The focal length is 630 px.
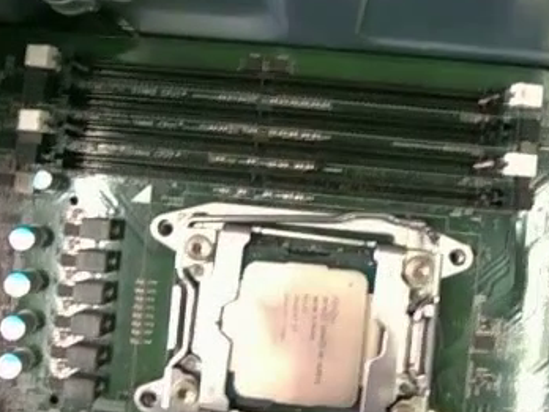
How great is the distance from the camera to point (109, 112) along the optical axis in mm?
208

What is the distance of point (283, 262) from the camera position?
200 millimetres

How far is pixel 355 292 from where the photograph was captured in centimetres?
19.5

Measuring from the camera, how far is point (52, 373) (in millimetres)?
208

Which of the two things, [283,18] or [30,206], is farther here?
[30,206]

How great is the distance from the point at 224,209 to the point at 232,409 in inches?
2.53

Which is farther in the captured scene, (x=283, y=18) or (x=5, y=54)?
(x=5, y=54)

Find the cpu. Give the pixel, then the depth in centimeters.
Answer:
[300, 338], 19.5 centimeters

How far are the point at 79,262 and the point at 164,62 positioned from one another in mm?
72

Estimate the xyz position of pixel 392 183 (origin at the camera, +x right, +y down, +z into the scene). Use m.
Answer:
(0.038, -0.007, 0.201)

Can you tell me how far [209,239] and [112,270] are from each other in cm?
3.5

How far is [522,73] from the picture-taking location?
20.1 cm

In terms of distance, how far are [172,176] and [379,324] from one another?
82mm

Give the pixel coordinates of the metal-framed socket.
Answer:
[179, 250]

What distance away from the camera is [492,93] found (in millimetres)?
198

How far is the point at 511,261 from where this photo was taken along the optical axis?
0.200 meters

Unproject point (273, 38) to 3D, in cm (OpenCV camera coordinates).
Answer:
(0.0, -5.5, 20.5)

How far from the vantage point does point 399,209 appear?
20.2cm

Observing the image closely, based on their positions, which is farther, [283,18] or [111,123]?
[111,123]
